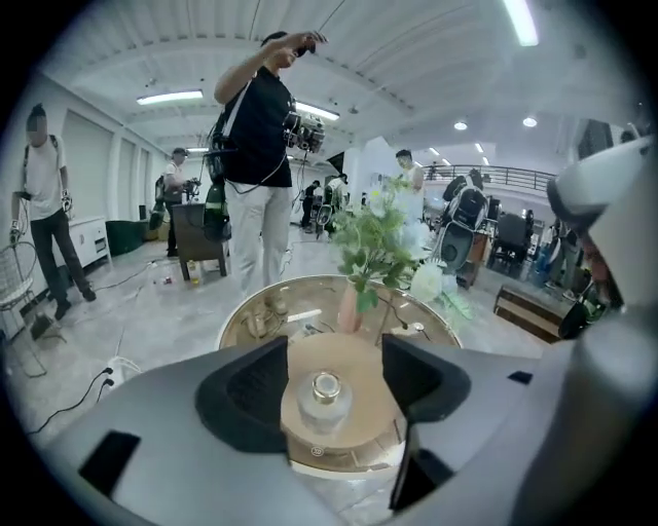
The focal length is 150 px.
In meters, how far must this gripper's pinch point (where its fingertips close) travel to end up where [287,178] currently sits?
0.85

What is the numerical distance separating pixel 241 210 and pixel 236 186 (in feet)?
0.38

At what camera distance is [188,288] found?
3.624ft

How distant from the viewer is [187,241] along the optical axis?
1123 millimetres

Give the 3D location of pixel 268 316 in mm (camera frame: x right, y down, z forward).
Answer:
(-198, 172, 456)

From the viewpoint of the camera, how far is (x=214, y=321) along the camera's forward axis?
2.759 feet

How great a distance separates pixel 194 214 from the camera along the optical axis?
1.09m

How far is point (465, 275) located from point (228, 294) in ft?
8.81

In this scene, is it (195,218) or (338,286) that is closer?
(338,286)

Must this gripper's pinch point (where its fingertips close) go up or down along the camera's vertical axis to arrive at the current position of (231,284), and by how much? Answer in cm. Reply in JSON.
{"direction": "down", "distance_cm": 14.7}

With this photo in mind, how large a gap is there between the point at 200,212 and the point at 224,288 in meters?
0.72

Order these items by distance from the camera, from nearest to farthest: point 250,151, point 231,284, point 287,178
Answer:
point 250,151
point 287,178
point 231,284

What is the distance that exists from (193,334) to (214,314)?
0.690 feet

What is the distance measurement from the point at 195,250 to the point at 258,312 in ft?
4.33

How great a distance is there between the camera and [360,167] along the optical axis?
12.077ft

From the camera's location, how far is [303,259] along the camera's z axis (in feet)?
7.20

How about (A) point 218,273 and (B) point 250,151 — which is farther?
(A) point 218,273

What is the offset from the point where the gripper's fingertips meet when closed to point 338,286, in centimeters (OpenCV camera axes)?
(1.8, 3.6, 47.3)

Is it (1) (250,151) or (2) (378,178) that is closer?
(1) (250,151)

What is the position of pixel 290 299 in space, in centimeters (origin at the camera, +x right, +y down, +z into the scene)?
(-14.2, 12.7, 51.6)

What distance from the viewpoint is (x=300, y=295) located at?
0.54 metres

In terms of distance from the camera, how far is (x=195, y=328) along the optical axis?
2.428 feet

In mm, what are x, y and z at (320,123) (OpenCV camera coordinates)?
(-51, -609, 545)

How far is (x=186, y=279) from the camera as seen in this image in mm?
1211

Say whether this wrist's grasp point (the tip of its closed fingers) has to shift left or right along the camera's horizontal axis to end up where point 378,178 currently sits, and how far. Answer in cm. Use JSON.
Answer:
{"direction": "right", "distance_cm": 155.1}

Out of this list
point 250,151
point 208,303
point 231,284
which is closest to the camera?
point 250,151

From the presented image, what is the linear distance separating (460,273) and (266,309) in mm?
2308
